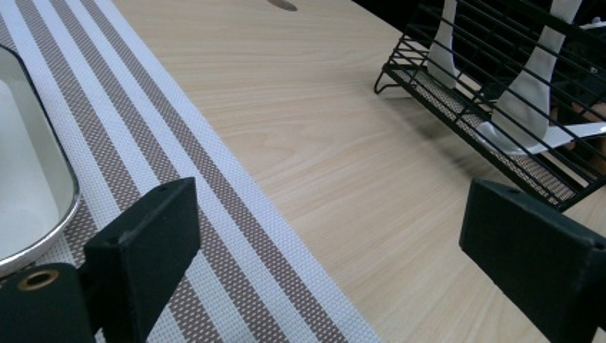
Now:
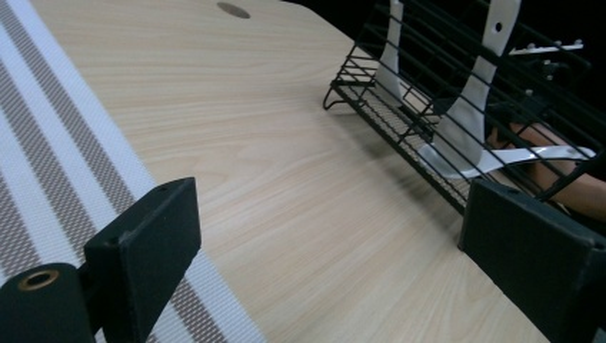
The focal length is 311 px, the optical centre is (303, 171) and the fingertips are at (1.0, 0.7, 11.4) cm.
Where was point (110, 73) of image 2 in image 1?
[184, 61]
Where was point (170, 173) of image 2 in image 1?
[244, 147]
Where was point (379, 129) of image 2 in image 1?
[434, 109]
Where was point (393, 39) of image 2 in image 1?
[448, 16]
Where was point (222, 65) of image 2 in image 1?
[277, 53]
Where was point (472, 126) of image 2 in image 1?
[537, 99]
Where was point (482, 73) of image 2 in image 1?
[549, 43]
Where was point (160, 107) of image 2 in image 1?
[229, 91]
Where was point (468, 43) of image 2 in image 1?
[533, 13]
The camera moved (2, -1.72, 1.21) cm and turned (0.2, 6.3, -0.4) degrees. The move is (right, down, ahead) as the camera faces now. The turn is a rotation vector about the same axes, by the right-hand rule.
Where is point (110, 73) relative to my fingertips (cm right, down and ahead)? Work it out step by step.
In image 1: (184, 61)
Lens distortion: small
With the camera's turn undone = (184, 61) rotated by (-0.2, -6.3, 0.4) degrees = (144, 56)
Shift in x = 144 - 110 = 34 px
Pixels from centre = 144 - 303 = -159 px
Depth = (focal length * move right - pixels from centre * move ahead) / shift = (311 * 2 - (-159) * 1.21) / 34 = (622 - (-192.39)) / 34 = 814.39 / 34 = 24.0 cm
Right of the camera = (x - centre x) * depth / focal length = (110 - 303) * 24.0 / 311 = -14.9 cm
Down from the camera = (y - centre y) * depth / focal length = (73 - 171) * 24.0 / 311 = -7.6 cm
Offset = (right, down, depth) - fingertips = (-14.9, -7.6, 24.0) - (1.0, 0.7, 11.4) = (-15.9, -8.3, 12.6) cm
Between the fingers? no
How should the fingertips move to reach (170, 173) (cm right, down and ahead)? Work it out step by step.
In image 1: (244, 147)
Lens distortion: small
With the camera's turn undone = (244, 147) rotated by (-0.2, -6.3, 0.4) degrees = (208, 147)
Shift in x = 208 - 170 = 38 px
Pixels from centre = 208 - 303 = -95 px
Depth = (focal length * move right - pixels from centre * move ahead) / shift = (311 * 2 - (-95) * 1.21) / 38 = (622 - (-114.95)) / 38 = 736.95 / 38 = 19.4 cm
Right of the camera = (x - centre x) * depth / focal length = (170 - 303) * 19.4 / 311 = -8.3 cm
Down from the camera = (y - centre y) * depth / focal length = (173 - 171) * 19.4 / 311 = 0.1 cm
Offset = (right, down, depth) - fingertips = (-8.3, 0.1, 19.4) - (1.0, 0.7, 11.4) = (-9.3, -0.6, 8.0) cm
Between the fingers? no
